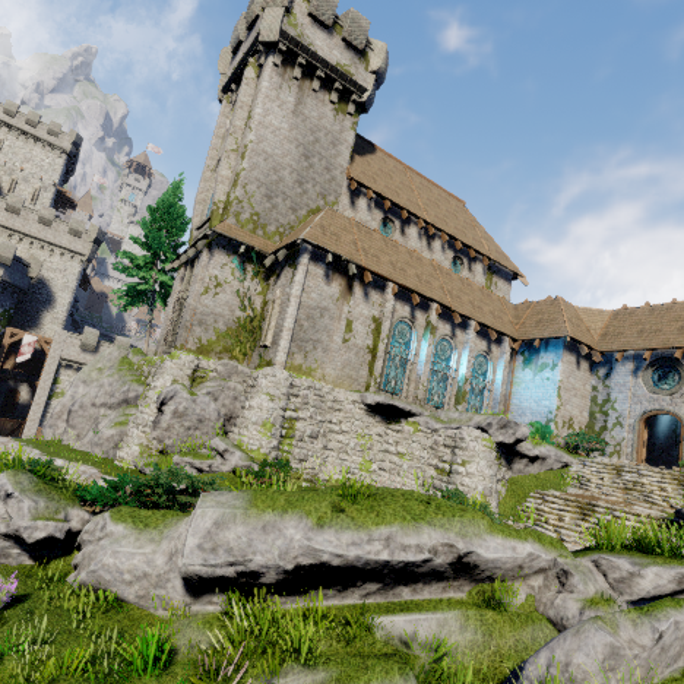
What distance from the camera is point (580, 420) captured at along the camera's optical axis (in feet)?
88.0

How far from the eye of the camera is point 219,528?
8527mm

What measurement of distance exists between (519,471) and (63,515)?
58.7ft

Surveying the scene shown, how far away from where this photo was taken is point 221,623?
8.18 m

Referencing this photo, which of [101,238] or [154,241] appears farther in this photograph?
[101,238]

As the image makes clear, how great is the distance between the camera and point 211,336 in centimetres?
2099

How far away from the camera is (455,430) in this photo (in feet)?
63.6

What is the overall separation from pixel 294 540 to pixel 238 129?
71.0 feet

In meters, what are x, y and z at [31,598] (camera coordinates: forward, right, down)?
(8.35, -5.97, 4.92)

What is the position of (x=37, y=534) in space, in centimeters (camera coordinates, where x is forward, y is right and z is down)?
(912, -637, 401)

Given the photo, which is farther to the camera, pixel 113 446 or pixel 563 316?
pixel 563 316

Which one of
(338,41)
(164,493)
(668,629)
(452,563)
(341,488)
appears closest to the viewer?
(668,629)

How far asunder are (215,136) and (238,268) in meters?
9.80

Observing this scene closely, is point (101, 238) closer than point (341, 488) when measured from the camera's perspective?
No

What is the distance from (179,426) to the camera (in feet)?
57.8

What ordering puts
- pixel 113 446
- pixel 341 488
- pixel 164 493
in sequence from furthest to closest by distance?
1. pixel 113 446
2. pixel 164 493
3. pixel 341 488

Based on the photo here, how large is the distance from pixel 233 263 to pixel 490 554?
17.2 meters

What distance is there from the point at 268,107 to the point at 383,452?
17799 millimetres

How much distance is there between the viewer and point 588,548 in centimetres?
968

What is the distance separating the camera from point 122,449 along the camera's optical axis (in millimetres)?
17646

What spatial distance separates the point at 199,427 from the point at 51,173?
5859cm

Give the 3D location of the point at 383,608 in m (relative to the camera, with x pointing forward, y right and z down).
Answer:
(8.37, 0.72, 4.79)

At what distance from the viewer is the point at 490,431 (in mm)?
18876
